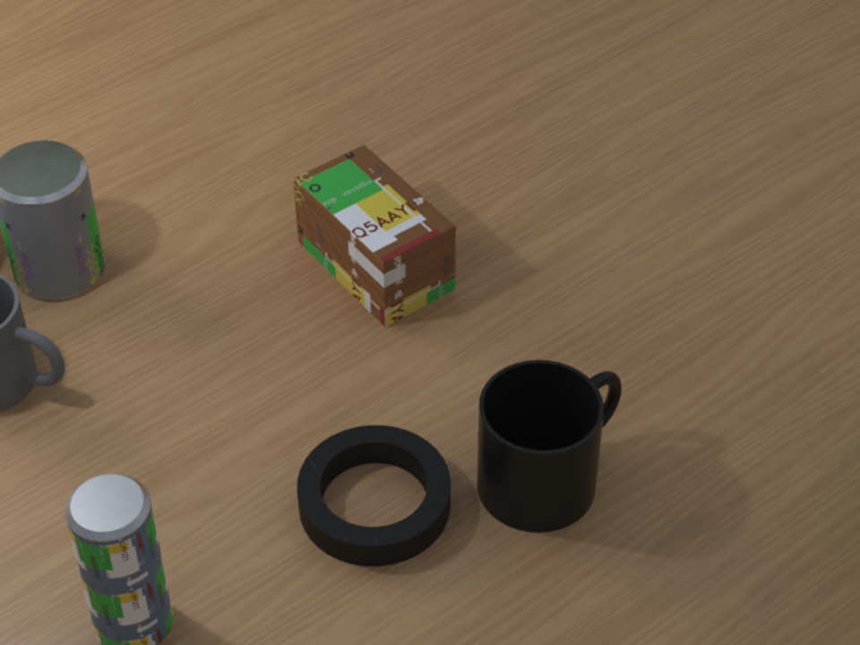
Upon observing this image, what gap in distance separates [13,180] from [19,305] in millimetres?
108

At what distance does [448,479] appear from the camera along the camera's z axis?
4.007 ft

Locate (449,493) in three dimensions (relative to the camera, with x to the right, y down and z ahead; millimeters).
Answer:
(14, 120, 1213)

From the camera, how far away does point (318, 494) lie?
1212mm

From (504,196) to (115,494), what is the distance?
20.26 inches

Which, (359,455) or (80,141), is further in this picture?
(80,141)

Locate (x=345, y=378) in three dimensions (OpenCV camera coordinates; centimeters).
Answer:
(-6.5, 4.3, 132.1)

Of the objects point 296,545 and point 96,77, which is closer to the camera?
point 296,545

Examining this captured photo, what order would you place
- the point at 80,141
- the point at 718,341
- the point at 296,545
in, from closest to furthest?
the point at 296,545 → the point at 718,341 → the point at 80,141

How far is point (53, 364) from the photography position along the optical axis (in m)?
1.265

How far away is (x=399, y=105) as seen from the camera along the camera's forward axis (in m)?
1.549

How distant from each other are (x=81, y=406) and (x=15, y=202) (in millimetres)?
162

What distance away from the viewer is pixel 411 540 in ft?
3.902

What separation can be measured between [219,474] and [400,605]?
176 millimetres

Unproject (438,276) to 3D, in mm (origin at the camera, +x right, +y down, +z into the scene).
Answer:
(7, -36, 1361)

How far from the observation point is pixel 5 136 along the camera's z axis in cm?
152.1

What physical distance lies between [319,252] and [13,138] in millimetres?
319

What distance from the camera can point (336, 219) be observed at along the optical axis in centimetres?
134.2

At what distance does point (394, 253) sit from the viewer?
1314 millimetres

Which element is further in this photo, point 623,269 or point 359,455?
point 623,269

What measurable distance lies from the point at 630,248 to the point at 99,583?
0.547 m

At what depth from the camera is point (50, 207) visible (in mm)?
1307

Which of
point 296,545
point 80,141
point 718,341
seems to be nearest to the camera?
point 296,545
